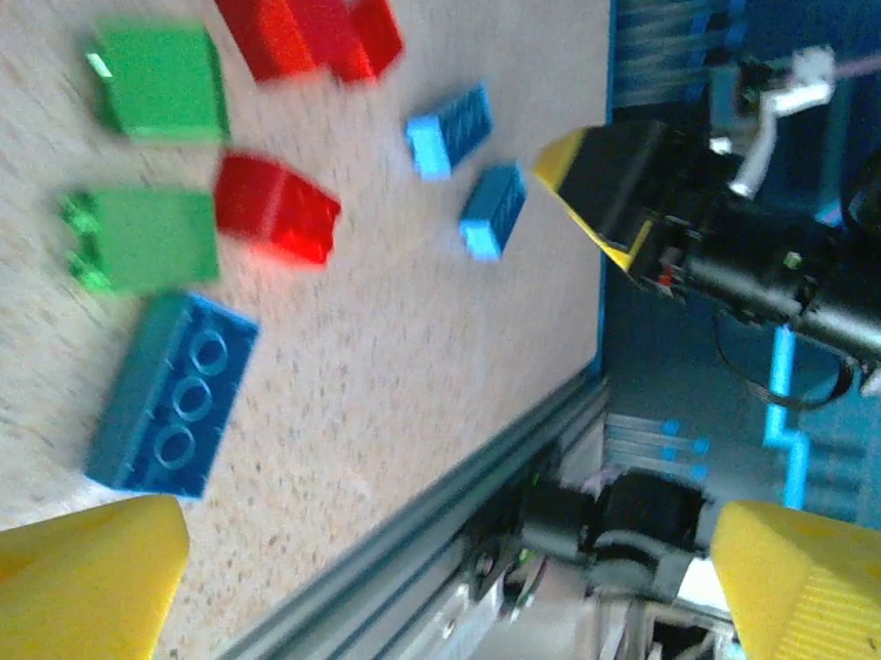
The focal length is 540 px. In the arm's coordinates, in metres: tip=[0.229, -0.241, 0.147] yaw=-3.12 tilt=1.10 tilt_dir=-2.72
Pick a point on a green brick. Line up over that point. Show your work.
Green brick: pixel (147, 239)
Going straight down, the gripper lands at: (56, 416)
Gap right in the image ~ 0.022 m
Gap up in the image ~ 0.053 m
Image right, in the arm's axes = (cos(yaw), sin(yaw)) = (cos(-3.12), sin(-3.12)) = (-1.000, -0.022)
Image up, in the arm's axes = (-sin(yaw), cos(yaw)) = (0.022, -1.000)
Move = gap right * image right + gap up * image up = 0.022 * (-1.000, -0.022) + 0.053 * (0.022, -1.000) = (-0.021, -0.053) m
Goal = tip + move = (0.229, -0.241) + (-0.021, -0.053) = (0.208, -0.294) m
Length of the move = sqrt((-0.021)**2 + (-0.053)**2) = 0.057 m
Lined up already (within 0.02 m)? 0.057 >= 0.02, so no
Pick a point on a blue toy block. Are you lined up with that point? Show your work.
Blue toy block: pixel (160, 432)
Going straight down, the gripper lands at: (56, 416)
Gap right in the image ~ 0.019 m
Gap up in the image ~ -0.007 m
Image right, in the arm's axes = (cos(yaw), sin(yaw)) = (cos(-3.12), sin(-3.12)) = (-1.000, -0.022)
Image up, in the arm's axes = (-sin(yaw), cos(yaw)) = (0.022, -1.000)
Move = gap right * image right + gap up * image up = 0.019 * (-1.000, -0.022) + (-0.007) * (0.022, -1.000) = (-0.019, 0.007) m
Goal = tip + move = (0.229, -0.241) + (-0.019, 0.007) = (0.210, -0.234) m
Length of the move = sqrt((-0.019)**2 + 0.007**2) = 0.02025 m
Lined up (within 0.02 m)? 0.02025 >= 0.02, so no
